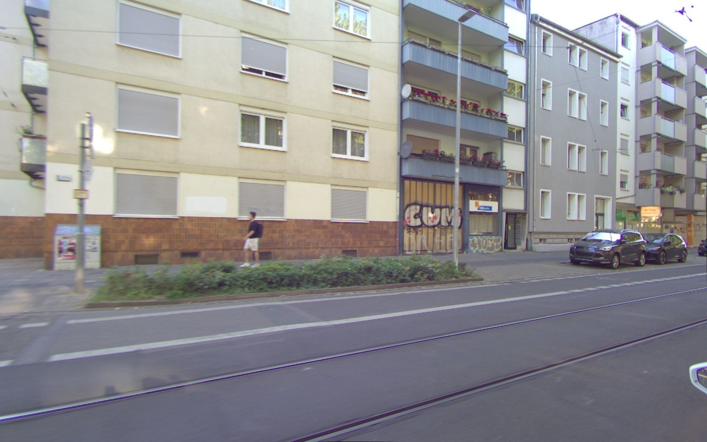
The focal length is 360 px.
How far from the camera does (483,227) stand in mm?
21612

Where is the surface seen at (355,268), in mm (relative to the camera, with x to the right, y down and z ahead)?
(-16, 1217, 10333)

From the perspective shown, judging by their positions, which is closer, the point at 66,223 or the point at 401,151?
the point at 66,223

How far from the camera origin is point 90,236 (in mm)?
11449

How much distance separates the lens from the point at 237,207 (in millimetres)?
14138

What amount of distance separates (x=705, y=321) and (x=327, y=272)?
7.45 m

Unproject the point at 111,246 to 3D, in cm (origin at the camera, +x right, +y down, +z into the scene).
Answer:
(-813, 74, 1201)

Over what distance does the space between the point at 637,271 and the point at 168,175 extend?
17.2 meters

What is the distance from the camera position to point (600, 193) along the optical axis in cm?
2765

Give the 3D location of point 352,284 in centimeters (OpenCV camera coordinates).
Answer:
(-10, 157, 965)

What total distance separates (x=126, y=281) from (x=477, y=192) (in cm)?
2001

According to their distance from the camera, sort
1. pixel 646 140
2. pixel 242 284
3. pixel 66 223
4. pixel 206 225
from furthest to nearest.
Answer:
pixel 646 140, pixel 206 225, pixel 66 223, pixel 242 284

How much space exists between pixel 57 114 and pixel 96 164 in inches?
67.1

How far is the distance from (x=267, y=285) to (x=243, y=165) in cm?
702

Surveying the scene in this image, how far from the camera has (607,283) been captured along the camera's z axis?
9.94m

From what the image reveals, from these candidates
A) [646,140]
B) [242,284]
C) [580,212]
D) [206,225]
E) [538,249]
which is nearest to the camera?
[242,284]

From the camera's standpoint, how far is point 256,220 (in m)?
12.8

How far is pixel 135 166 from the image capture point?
12.4 m

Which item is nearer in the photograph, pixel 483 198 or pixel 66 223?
pixel 66 223

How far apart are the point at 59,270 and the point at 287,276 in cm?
660

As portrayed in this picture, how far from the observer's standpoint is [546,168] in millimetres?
23890

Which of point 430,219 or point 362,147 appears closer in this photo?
point 362,147

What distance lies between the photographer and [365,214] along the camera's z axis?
672 inches
